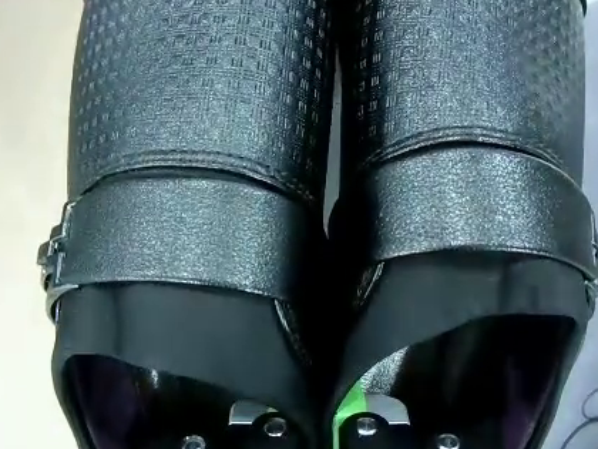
depth check: the spot at pixel (x=111, y=3) beyond the spot at pixel (x=33, y=233)?
[A] Yes
[B] No
B
What's the distance from my viewpoint to the spot at pixel (x=14, y=176)?
[A] 112.0 centimeters
[B] 200.1 centimeters
[C] 35.1 centimeters
[D] 62.7 centimeters
C
Guess how far the spot at pixel (x=416, y=57) is from the lens.
[A] 6.0 centimeters
[B] 11.1 centimeters
[C] 1.8 centimeters
[D] 3.3 centimeters
B
Say the depth of the spot at pixel (x=123, y=278).
[A] 3.0 centimeters
[B] 9.6 centimeters
[C] 5.4 centimeters
B
